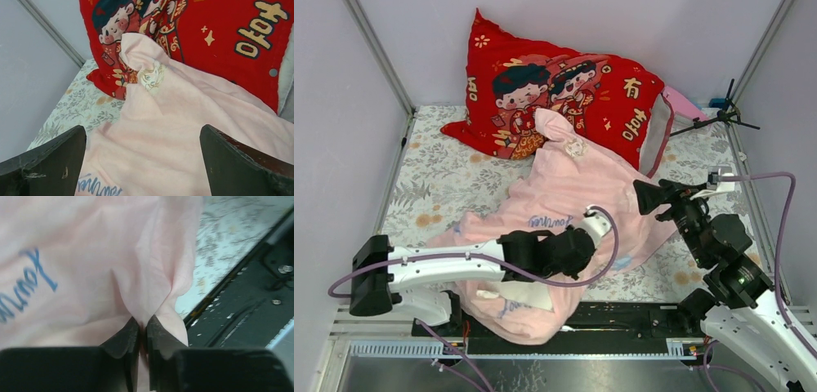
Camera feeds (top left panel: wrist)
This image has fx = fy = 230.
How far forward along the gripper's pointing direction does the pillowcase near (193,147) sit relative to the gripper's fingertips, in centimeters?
10.0 cm

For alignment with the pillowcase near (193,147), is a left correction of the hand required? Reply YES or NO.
NO

